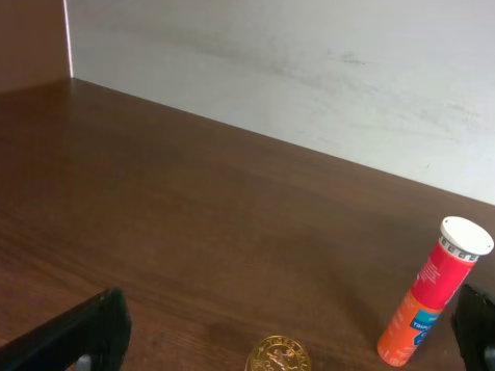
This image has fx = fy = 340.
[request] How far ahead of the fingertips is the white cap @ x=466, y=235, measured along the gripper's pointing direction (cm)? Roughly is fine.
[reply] 11 cm.
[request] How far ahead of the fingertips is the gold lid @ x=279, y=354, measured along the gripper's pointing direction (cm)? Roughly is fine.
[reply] 10 cm.
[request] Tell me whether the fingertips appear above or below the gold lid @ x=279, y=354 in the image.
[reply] Above.
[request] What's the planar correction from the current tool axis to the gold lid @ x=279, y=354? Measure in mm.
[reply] 12 mm to the left and 161 mm down.
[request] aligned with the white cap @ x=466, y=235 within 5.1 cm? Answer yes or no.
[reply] No.
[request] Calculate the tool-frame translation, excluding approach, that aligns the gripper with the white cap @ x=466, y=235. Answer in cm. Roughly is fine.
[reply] 11 cm to the right and 5 cm down.
